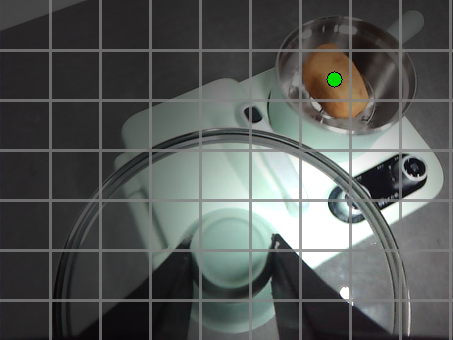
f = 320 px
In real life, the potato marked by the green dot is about nine centimetres long.
